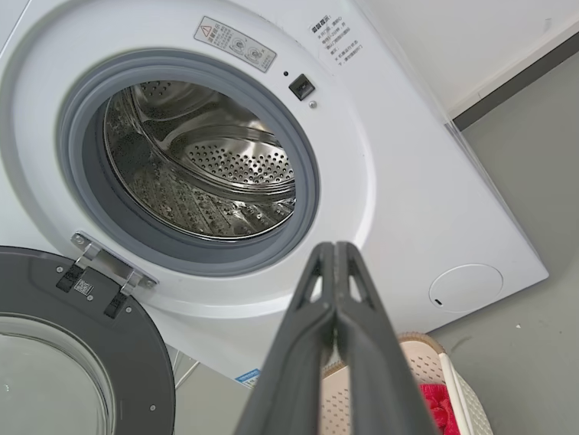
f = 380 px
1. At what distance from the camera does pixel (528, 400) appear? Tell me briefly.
Its depth is about 482 millimeters.
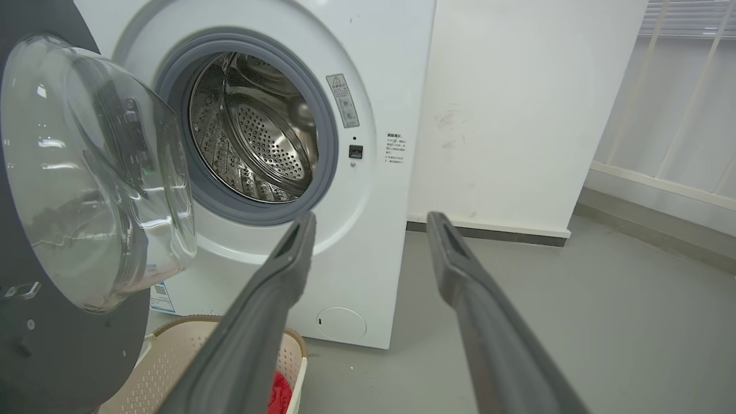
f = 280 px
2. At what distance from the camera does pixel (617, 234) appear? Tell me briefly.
Its depth is about 1212 millimeters.
